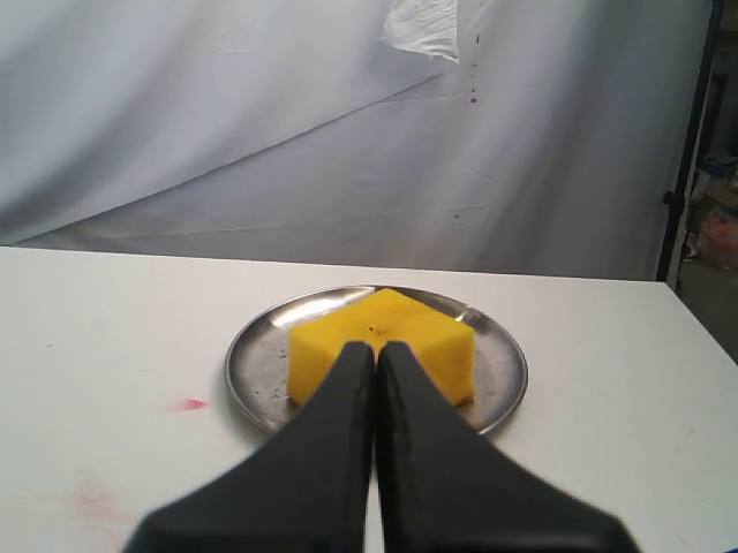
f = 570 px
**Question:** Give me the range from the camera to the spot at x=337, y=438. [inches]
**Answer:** It's roughly 3 in from the lens.

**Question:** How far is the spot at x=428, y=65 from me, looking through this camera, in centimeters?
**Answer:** Maybe 114 cm.

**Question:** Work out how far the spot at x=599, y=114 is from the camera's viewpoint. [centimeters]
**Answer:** Somewhere near 119 cm.

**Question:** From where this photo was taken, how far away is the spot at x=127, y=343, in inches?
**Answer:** Depth: 21 in.

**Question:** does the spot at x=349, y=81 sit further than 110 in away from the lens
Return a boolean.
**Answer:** false

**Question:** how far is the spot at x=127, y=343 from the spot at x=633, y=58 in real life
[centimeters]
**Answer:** Roughly 108 cm.

